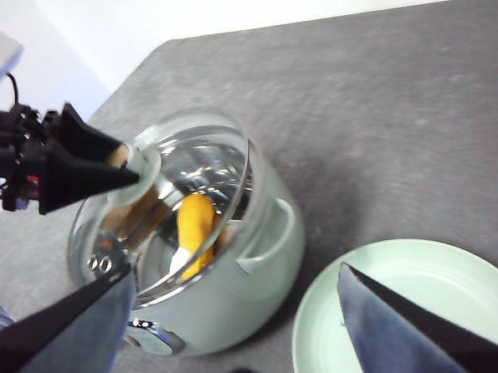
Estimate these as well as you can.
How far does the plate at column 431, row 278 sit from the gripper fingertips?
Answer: 29.3 centimeters
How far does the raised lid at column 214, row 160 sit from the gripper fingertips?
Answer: 35.8 centimeters
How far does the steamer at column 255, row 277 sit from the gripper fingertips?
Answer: 22.2 centimeters
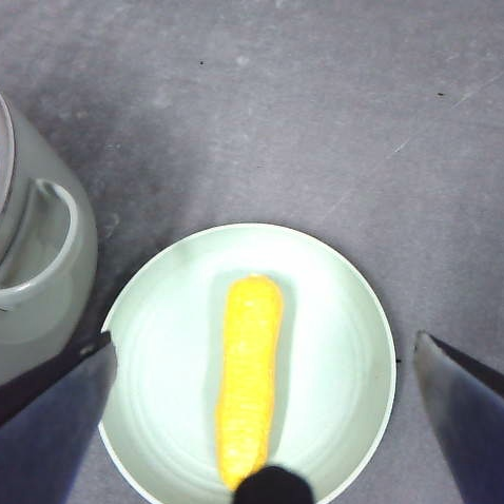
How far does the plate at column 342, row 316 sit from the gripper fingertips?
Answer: 21.4 centimeters
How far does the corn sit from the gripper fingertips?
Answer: 17.2 centimeters
